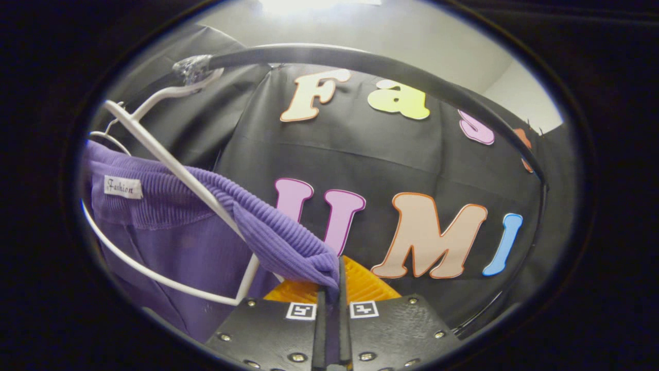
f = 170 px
Input: Check the photo: how much farther is the spot at [218, 167] than the spot at [323, 179]? No need to be exact. Don't use digits.
Output: seven centimetres
Input: What's the camera's distance to the spot at [371, 259]? No need to be exact. Don't use digits.
Output: forty-one centimetres
Input: Find the distance between the spot at [276, 178] and the camera. No need to be exact. Don't use digits.
Output: fifty-three centimetres
Input: Tell me the distance from the viewpoint to the spot at [207, 142]. No need to be exact. Don't use digits.
Output: forty-eight centimetres
